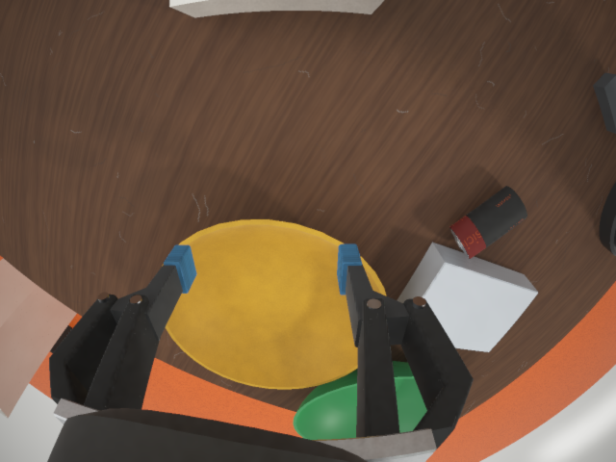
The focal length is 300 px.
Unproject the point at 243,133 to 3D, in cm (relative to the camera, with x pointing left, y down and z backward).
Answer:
(3.7, -5.7, -16.6)

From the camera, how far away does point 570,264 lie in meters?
0.21

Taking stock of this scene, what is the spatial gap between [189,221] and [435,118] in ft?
0.56

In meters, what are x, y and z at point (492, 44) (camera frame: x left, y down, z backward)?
(-0.111, -0.112, -0.133)

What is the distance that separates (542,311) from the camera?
0.24 metres

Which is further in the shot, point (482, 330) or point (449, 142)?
point (482, 330)

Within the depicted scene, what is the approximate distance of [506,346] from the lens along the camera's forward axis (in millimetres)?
260

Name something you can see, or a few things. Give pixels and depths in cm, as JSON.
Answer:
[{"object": "block", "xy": [607, 99], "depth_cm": 12.5}, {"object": "box", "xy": [470, 296], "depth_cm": 18.9}, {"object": "battery", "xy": [489, 221], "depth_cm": 16.4}, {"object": "bowl", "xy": [267, 305], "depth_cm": 22.3}]

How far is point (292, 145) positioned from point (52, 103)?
183 mm

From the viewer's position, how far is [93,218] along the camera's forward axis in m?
0.19

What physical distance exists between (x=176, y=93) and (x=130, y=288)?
167 mm

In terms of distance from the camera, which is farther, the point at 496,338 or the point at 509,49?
the point at 496,338

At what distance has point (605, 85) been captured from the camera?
121 millimetres

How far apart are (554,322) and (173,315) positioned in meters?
0.38

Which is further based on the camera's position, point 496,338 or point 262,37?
point 496,338

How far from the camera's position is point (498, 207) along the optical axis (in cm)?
16.3

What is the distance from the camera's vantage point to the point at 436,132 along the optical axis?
16.2 centimetres

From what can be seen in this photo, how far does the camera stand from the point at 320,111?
159mm
